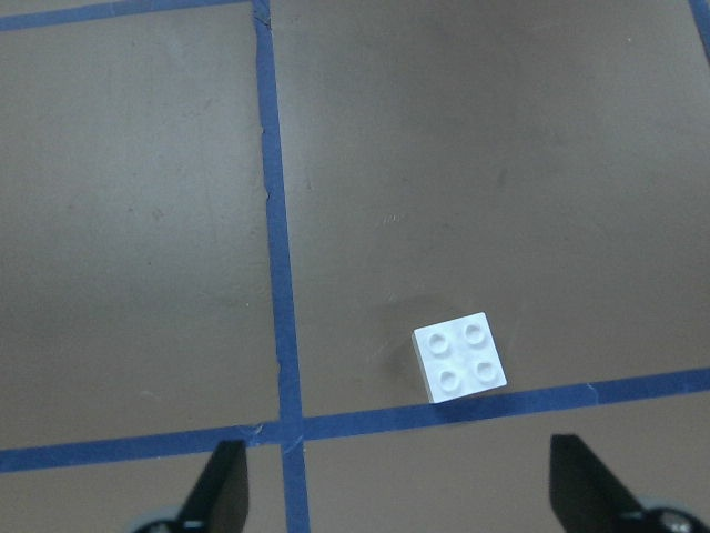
Please say distance from gripper finger tip until the white block at (459,361). Reply in plain English.
Answer: 68 millimeters away.
